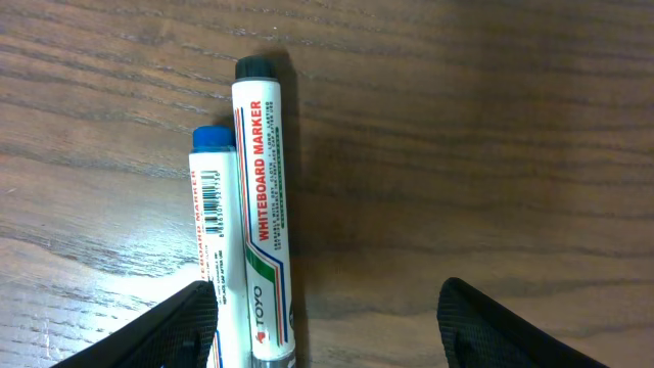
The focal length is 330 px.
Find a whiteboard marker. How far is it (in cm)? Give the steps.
Pixel: (255, 87)
Edge pixels: (243, 213), (286, 211)
Size in the image = sqrt((286 - 243)^2 + (213 - 211)^2) = 43 px
Real size ≈ 1.4 cm
Depth = focal length * real size / size in the image = 330 * 1.4 / 43 = 10.7 cm
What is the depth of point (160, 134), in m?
0.123
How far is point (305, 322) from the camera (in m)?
0.129
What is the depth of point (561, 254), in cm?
13.1
